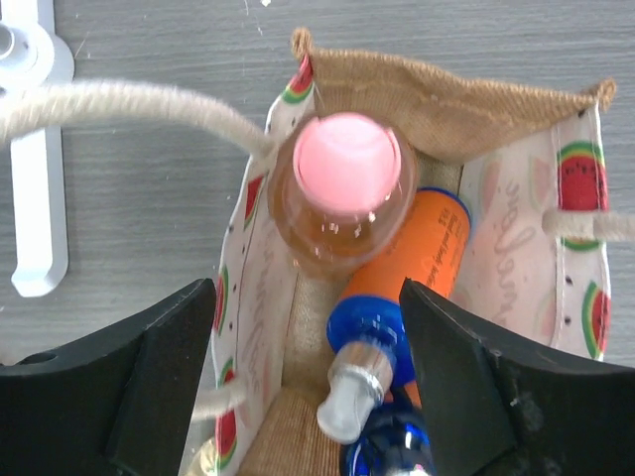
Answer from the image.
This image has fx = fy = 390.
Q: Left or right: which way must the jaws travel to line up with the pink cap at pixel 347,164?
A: Right, that's it.
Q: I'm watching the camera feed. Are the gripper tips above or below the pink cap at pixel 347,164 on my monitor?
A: In the shot, the gripper tips are below the pink cap at pixel 347,164.
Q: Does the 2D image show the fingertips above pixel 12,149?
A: No.
